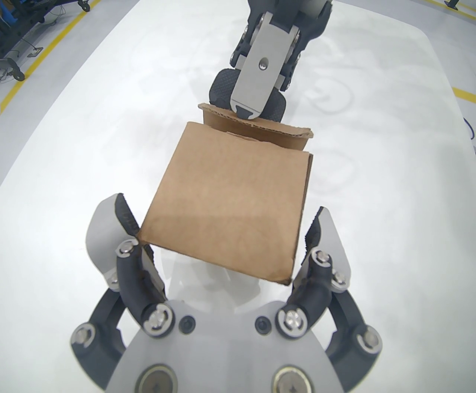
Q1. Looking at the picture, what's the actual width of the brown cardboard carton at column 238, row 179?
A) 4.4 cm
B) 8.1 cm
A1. B)

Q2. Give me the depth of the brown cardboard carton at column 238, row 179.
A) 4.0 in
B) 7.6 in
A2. A)

